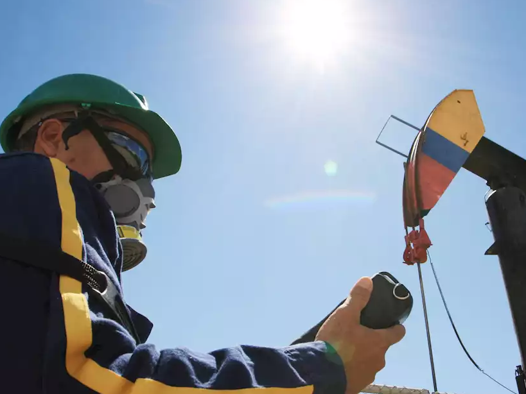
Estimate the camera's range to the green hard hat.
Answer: About 96.2 centimeters
